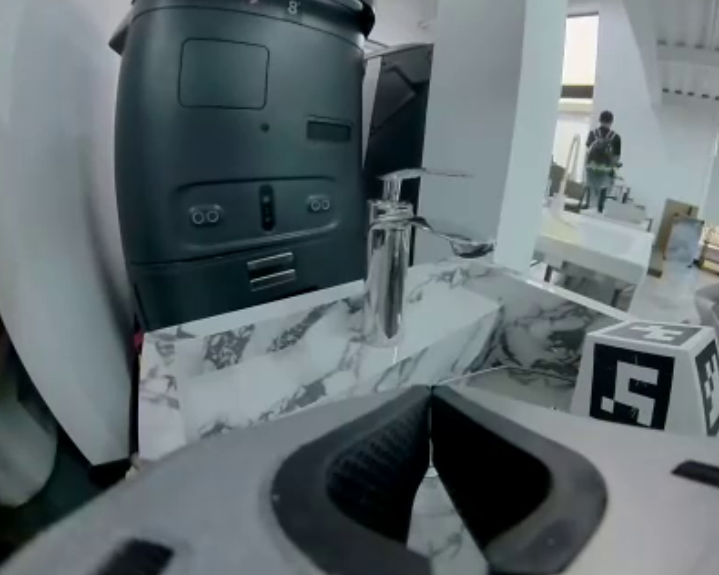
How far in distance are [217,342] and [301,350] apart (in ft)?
0.27

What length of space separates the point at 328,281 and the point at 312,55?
1.646ft

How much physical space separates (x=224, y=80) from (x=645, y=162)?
5293 millimetres

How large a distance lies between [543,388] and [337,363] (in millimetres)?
301

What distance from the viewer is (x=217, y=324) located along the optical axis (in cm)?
25.3

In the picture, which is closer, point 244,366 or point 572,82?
point 244,366

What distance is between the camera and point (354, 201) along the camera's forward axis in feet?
2.12

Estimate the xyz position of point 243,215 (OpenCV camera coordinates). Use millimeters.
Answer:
(-227, -132, 516)

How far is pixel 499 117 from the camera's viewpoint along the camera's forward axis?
0.40m

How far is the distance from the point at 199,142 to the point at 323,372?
1.437 ft

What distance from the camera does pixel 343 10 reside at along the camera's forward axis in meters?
0.43

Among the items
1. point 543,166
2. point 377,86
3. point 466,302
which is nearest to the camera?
point 466,302

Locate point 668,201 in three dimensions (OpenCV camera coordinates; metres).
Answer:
(4.567, -1.208, 2.345)

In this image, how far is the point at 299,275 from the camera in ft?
2.08

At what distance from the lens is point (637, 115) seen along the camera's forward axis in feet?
7.73

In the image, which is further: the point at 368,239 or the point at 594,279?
the point at 594,279

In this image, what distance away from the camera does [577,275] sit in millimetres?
543

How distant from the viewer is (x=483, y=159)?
452 mm

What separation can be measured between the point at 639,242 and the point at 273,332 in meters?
1.03

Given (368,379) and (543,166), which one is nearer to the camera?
(368,379)

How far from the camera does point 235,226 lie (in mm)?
517

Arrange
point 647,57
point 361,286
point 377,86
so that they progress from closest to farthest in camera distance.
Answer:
point 361,286 < point 377,86 < point 647,57

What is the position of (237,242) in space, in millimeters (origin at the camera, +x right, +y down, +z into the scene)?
(-239, -82, 530)
